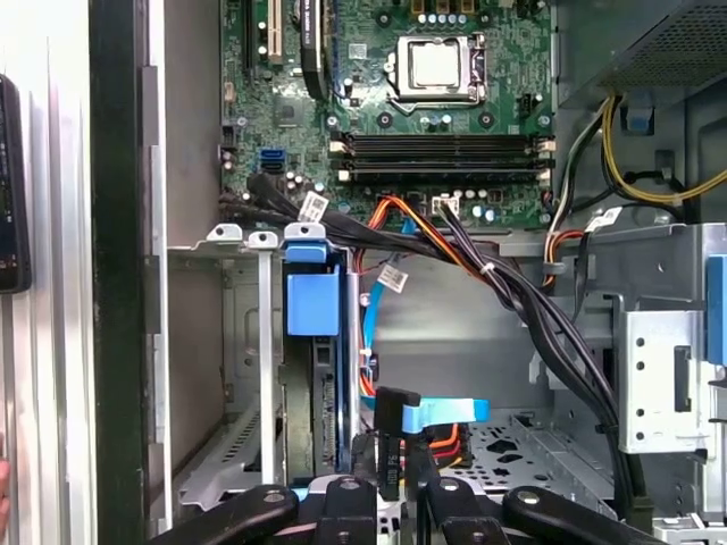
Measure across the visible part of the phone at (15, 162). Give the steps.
Physical size ≈ 15.7 cm
Edge pixels: (15, 87), (15, 292)
Size in pixels = 292 - 87 = 205 px
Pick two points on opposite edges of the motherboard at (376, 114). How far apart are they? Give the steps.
Physical size ≈ 24.4 cm
Edge pixels: (223, 114), (551, 114)
Size in pixels = 551 - 223 = 328 px
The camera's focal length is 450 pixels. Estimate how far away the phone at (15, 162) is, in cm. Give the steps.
Depth = focal length * physical size / size in pixels = 450 * 15.7 / 205 = 34.5 cm
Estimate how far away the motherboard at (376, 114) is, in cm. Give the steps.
Depth = focal length * physical size / size in pixels = 450 * 24.4 / 328 = 33.5 cm
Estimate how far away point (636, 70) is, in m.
0.280
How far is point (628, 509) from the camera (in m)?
0.188
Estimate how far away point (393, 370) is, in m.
0.351
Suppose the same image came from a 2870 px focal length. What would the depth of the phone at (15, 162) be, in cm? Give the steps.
Depth = focal length * physical size / size in pixels = 2870 * 15.7 / 205 = 219.8 cm
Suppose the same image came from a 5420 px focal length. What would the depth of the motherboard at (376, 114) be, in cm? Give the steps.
Depth = focal length * physical size / size in pixels = 5420 * 24.4 / 328 = 403.2 cm
